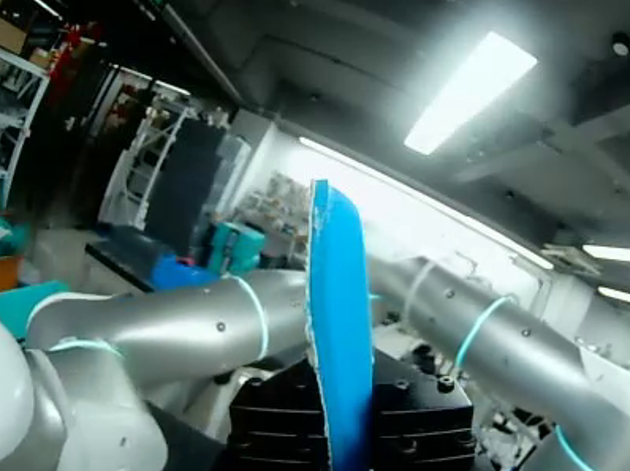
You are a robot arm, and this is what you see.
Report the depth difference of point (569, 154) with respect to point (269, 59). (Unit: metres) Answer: -2.09
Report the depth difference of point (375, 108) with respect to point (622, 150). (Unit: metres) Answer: 3.01
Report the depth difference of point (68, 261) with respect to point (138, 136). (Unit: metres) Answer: -1.21
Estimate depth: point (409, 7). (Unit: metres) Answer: 2.33
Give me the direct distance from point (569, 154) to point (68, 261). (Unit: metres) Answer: 5.58
